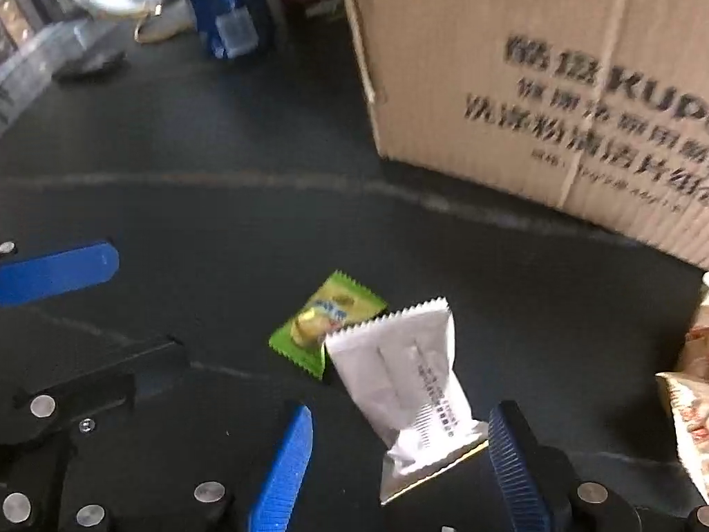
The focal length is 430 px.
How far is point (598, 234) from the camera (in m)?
0.193
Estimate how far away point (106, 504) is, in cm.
15.2
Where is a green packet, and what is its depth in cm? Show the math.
Pixel: (342, 304)
Endpoints: (292, 360), (362, 285)
Apparent span = √((362 - 292)² + (360 - 285)²) = 103 px
Physical span ≈ 4.6 cm
Distance = focal length · physical span / apparent span = 430 · 4.6 / 103 = 19.2 cm
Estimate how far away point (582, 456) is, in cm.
15.0
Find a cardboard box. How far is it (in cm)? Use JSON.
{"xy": [618, 54], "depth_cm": 10.9}
